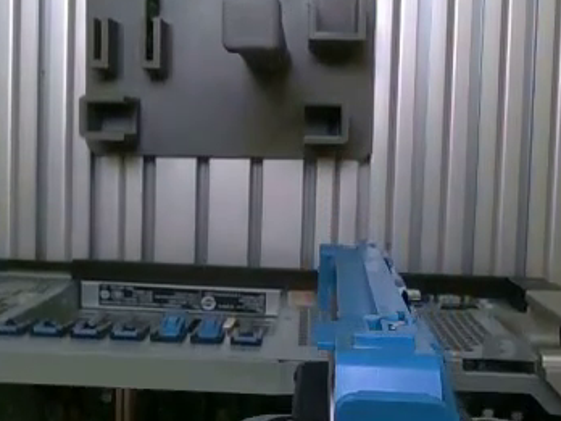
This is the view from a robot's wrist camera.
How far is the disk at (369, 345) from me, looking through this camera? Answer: 5 inches
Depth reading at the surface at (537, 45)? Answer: 18 inches
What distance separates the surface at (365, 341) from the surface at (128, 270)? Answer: 14 inches
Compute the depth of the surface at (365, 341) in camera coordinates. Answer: 5 inches
